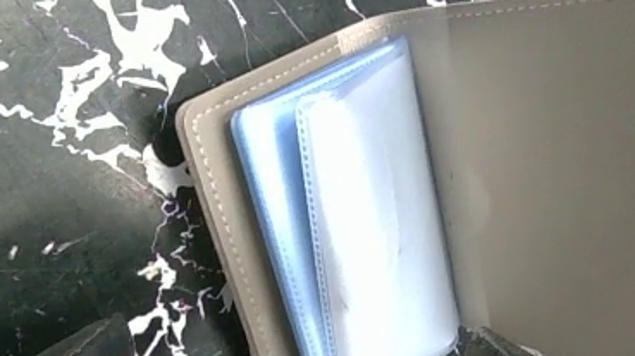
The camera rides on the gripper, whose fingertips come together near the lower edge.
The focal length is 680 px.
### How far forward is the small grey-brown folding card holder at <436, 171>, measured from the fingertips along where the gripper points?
The small grey-brown folding card holder at <436, 171>: 0.059 m.

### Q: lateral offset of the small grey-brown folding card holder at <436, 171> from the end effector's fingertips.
It comes to 0.039 m to the right.

